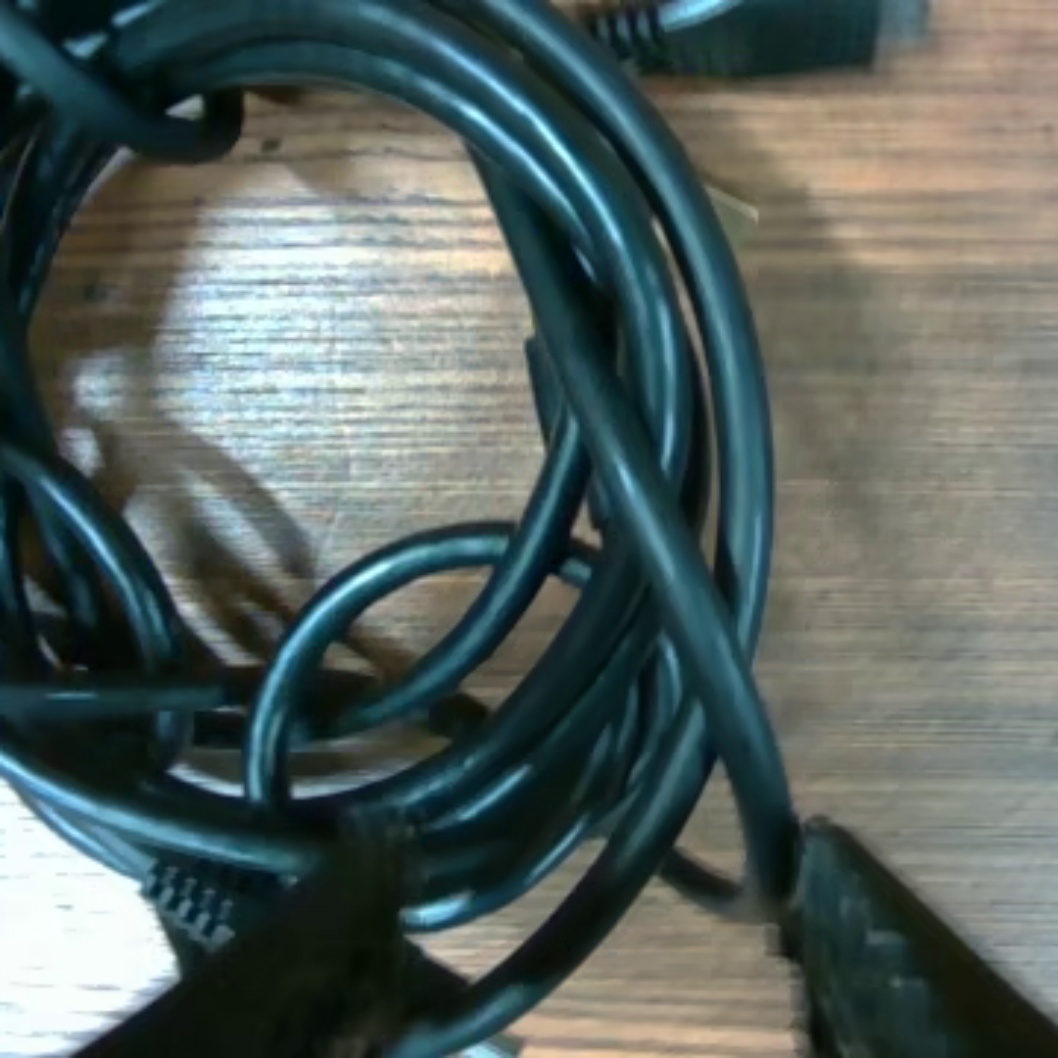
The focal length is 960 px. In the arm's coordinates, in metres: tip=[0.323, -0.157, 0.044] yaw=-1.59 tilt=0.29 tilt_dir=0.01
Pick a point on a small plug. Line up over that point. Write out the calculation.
Small plug: pixel (706, 48)
Going straight down, the gripper lands at: (611, 806)
Gap right in the picture ≈ 0.012 m
Gap up in the picture ≈ 0.092 m
Picture right, in the arm's axes = (cos(yaw), sin(yaw)) = (cos(-1.59), sin(-1.59)) = (-0.019, -1.000)
Picture up, in the arm's axes = (-sin(yaw), cos(yaw)) = (1.000, -0.019)
Move = gap right × picture right + gap up × picture up = 0.012 × (-0.019, -1.000) + 0.092 × (1.000, -0.019) = (0.092, -0.014) m
Goal = tip + move = (0.323, -0.157) + (0.092, -0.014) = (0.415, -0.171) m
Length of the move = √(0.092² + (-0.014)²) = 0.093 m
Already lined up (within 0.02 m)? 0.093 ≥ 0.02, so no
